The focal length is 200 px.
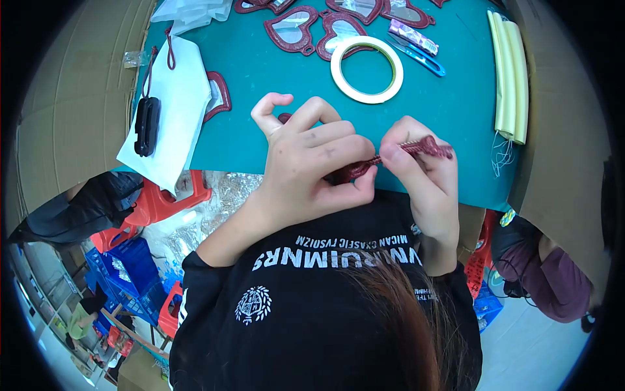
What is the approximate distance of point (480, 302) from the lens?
1013 mm

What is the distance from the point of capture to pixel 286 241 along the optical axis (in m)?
0.23

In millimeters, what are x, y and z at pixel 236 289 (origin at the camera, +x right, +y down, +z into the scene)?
(-90, 99, 214)

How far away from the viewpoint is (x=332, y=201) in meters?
0.15

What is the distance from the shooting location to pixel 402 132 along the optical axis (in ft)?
0.42

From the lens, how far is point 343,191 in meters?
0.15

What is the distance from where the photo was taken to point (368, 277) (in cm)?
16.9

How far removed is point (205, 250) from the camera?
0.820 feet

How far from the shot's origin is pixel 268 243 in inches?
9.41

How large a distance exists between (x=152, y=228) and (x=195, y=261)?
1.45 meters

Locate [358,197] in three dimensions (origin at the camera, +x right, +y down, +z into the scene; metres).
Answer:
(0.036, -0.007, 0.149)

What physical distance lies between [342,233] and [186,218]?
1275mm

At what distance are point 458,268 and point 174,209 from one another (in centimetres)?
109.0

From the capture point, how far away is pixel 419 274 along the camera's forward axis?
183 mm

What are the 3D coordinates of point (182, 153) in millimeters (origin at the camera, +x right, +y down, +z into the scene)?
(-223, -92, 287)
